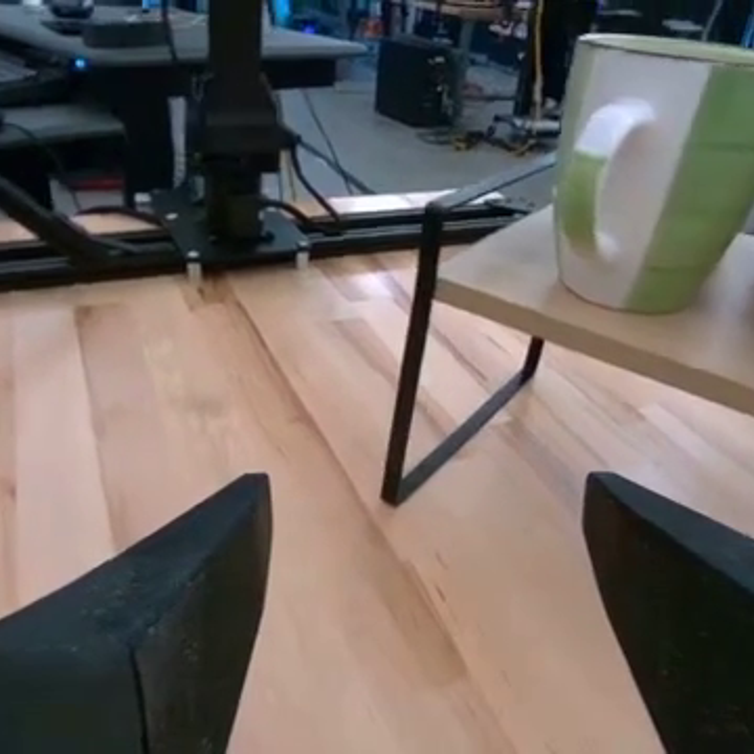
### Should a stitched panorama frame go on the left or right edge to reveal more space on the mug at [681, 105]'s side of the gripper?
right

### Would cropping away the right half of the photo leave the mug at [681, 105] in it?
no

